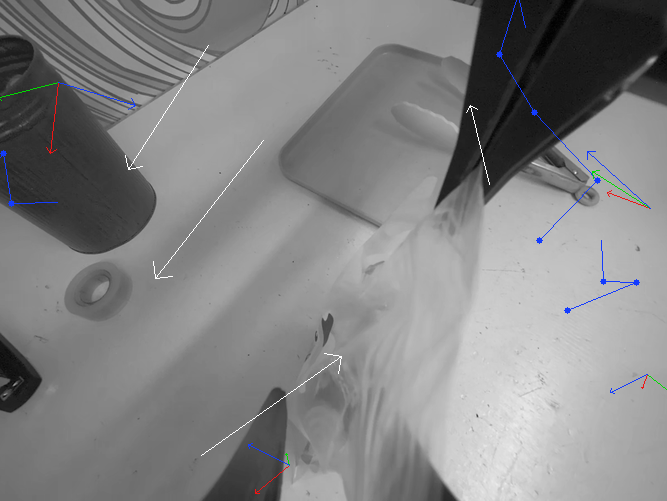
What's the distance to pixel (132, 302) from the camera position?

~272 millimeters.

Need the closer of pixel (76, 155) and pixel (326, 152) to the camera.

Pixel (76, 155).

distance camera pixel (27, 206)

~233 millimeters.

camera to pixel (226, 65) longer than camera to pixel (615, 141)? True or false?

True.

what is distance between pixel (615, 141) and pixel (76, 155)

~600 millimeters.

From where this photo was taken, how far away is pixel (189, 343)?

~253 millimeters.

